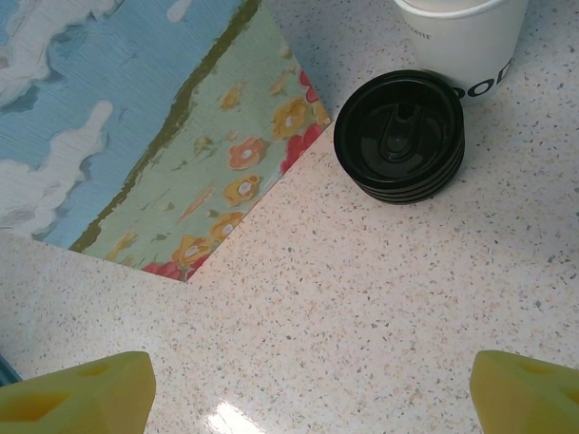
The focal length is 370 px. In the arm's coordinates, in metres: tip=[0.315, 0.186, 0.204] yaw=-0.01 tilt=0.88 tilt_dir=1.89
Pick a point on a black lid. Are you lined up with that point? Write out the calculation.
Black lid: pixel (397, 132)
Spot straight below the gripper: (412, 368)
Gap right in the image ~ 0.012 m (measured parallel to the ground, though from here the point appears left of the landing spot)
Gap up in the image ~ 0.163 m
Image right, in the arm's axes = (cos(yaw), sin(yaw)) = (cos(-0.01), sin(-0.01)) = (1.000, -0.010)
Image up, in the arm's axes = (-sin(yaw), cos(yaw)) = (0.010, 1.000)
Move = gap right * image right + gap up * image up = 0.012 * (1.000, -0.010) + 0.163 * (0.010, 1.000) = (0.014, 0.163) m
Target = tip + move = (0.315, 0.186) + (0.014, 0.163) = (0.329, 0.349) m
Distance to move = sqrt(0.014**2 + 0.163**2) = 0.164 m
Lined up (within 0.02 m)? 0.164 >= 0.02, so no
